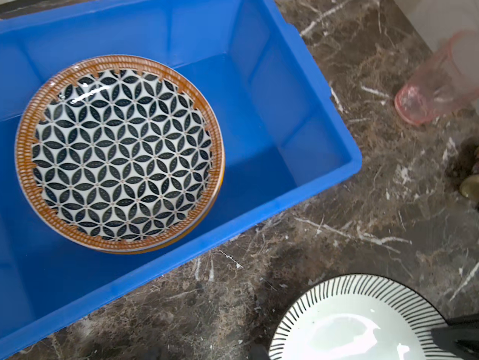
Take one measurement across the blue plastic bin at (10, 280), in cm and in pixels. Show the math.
Real size ~ 24.0 cm
Edge pixels: (38, 13), (161, 274)
Size in the image = sqrt((161 - 38)**2 + (274 - 13)**2) = 289 px
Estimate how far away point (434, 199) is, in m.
0.38
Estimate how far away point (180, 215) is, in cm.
26.4
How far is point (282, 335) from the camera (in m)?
0.26
